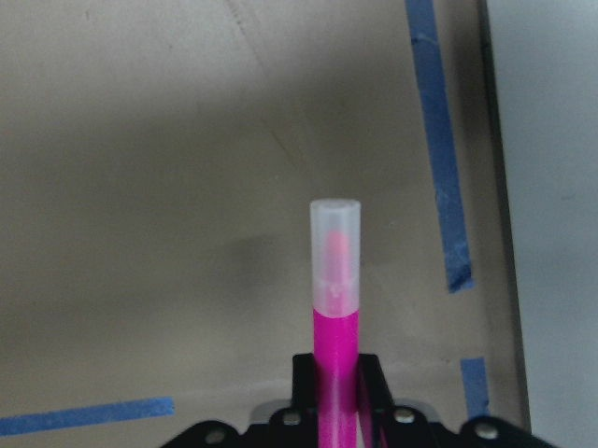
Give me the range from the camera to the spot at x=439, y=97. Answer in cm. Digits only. 16.9
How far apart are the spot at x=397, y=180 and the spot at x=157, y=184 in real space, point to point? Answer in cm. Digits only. 10.1
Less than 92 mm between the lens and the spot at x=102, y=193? no
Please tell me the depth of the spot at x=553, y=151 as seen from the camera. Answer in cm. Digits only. 16.0
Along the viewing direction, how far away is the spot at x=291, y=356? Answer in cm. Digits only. 19.6
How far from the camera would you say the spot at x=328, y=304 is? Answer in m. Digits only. 0.143
